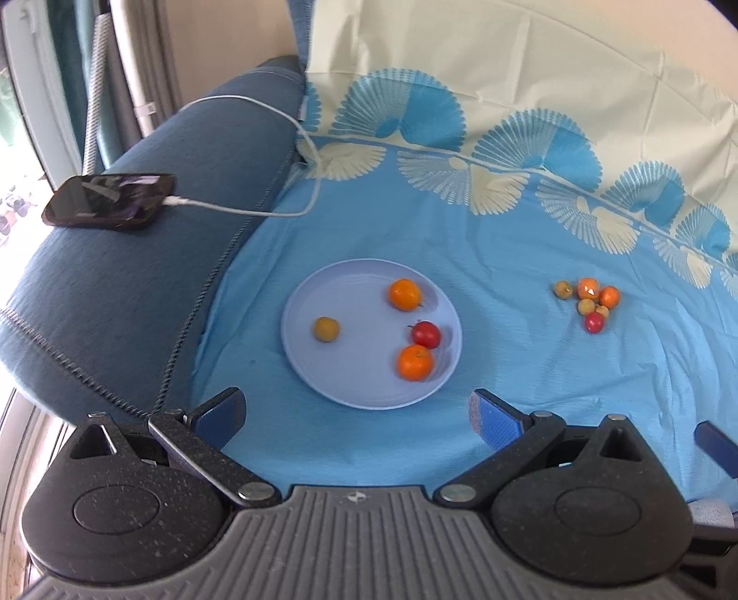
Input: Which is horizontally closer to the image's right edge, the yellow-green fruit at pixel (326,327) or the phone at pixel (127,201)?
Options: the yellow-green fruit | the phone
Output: the yellow-green fruit
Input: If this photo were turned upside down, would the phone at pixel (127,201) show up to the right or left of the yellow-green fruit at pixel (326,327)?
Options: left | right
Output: right
